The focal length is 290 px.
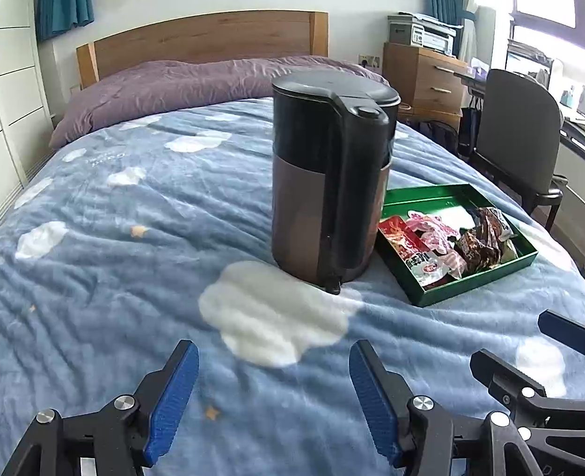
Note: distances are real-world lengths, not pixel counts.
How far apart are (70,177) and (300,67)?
1081 millimetres

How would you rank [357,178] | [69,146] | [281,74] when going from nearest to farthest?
[357,178] → [69,146] → [281,74]

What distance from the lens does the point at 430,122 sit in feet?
5.184

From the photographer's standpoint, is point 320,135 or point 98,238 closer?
point 320,135

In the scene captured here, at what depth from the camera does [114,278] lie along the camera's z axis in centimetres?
34.1

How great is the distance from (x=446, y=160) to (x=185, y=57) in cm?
152.4

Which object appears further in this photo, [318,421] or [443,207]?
[443,207]

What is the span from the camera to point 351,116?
0.180 m

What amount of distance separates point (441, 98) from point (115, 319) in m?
2.098

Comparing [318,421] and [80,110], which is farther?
[80,110]

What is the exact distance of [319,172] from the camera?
265 millimetres

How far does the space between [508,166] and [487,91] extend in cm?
33.4

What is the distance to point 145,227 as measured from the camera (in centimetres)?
42.2

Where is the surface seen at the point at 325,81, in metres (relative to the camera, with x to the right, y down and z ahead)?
(0.034, -0.151, 0.247)

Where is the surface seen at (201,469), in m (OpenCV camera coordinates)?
(-0.076, 0.199, 0.180)

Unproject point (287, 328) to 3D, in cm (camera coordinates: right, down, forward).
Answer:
(-0.5, 9.7, 29.9)

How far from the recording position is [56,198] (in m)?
0.534

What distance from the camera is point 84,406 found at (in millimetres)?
206

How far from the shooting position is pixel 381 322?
0.984ft

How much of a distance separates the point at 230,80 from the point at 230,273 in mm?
1036

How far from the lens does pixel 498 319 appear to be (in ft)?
0.985

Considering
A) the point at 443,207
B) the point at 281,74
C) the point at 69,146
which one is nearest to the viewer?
the point at 443,207

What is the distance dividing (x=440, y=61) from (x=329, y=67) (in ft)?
2.834
